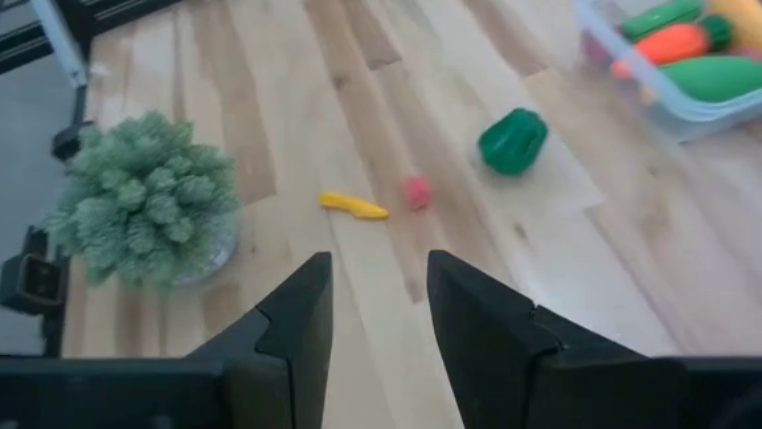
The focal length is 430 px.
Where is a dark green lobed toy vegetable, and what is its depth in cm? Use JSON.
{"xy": [511, 143], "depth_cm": 34.6}
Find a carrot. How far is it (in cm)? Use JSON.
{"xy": [684, 40], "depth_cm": 35.8}
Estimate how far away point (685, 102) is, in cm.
29.9
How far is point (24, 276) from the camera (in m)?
0.38
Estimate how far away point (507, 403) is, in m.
0.07
